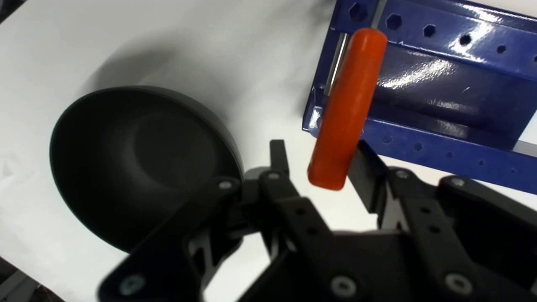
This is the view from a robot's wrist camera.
Where the orange handle at x=348, y=109 is the reference, is the black bowl at x=100, y=139 right or left of it in the photo? left
Compared with 10 mm, is the orange handle at x=348, y=109 wider? Answer yes or no. yes
Relative to the camera, is the orange handle at x=348, y=109 closer or farther than the black bowl at x=100, y=139? closer
